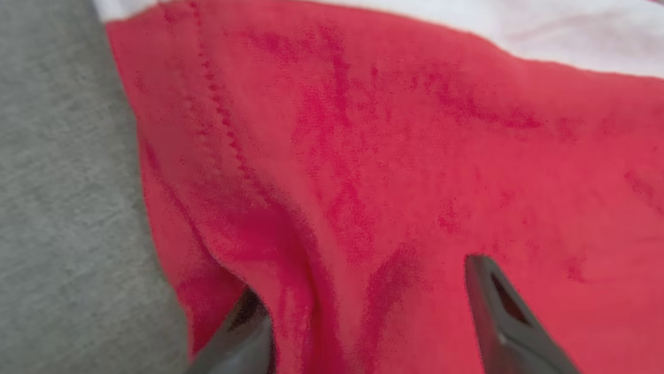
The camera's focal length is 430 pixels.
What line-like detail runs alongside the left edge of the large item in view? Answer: Stitching
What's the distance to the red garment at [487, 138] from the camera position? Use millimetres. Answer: ~125 millimetres
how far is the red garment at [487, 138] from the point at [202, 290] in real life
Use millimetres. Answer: ~87 millimetres
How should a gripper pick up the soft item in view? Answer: Pinch a fold gently.
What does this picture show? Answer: A close-up of red fabric with a hemmed edge lies on a grey surface, with white material along the top and dark gripper tips at the bottom.
